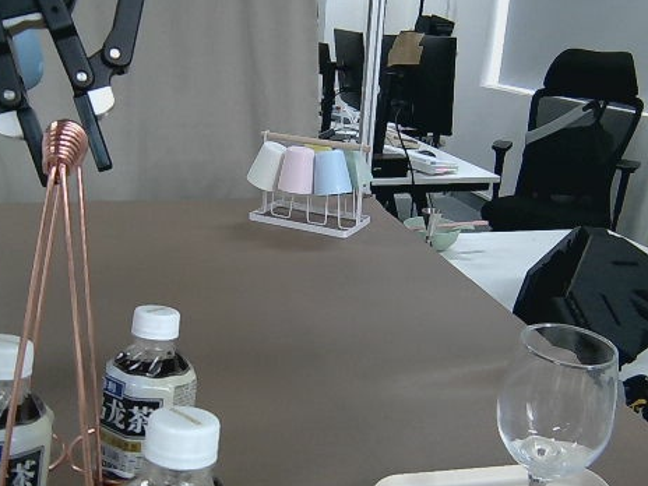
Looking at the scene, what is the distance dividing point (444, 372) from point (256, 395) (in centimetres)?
23.9

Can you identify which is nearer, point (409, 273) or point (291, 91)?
point (409, 273)

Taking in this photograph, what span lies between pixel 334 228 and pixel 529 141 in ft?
7.407

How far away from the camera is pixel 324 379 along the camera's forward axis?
76.6 cm

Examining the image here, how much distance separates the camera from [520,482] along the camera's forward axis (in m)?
0.602

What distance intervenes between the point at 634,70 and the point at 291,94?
1830 mm

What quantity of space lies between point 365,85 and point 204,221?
0.489 meters

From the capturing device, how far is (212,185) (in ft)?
6.853

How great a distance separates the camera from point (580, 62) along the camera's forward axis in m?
3.151

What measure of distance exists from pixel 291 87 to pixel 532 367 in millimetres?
1735

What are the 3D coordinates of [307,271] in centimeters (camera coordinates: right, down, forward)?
(-2.8, 4.9, 109.9)

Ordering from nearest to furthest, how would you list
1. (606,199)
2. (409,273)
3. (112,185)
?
(409,273) < (112,185) < (606,199)

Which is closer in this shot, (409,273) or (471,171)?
(409,273)

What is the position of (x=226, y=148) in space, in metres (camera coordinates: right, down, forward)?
(-0.310, -0.300, 2.066)

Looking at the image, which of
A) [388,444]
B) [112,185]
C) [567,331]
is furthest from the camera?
[112,185]

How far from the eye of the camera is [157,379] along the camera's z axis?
1.449ft

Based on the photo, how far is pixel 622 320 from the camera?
94.5 centimetres

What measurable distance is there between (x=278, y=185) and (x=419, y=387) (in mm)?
640

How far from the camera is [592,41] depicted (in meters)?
3.657

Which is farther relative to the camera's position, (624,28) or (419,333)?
(624,28)

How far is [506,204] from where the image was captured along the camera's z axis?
305.9 centimetres

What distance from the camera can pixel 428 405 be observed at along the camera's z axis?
726 millimetres

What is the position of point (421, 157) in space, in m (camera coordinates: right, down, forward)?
(0.372, -0.329, 2.525)
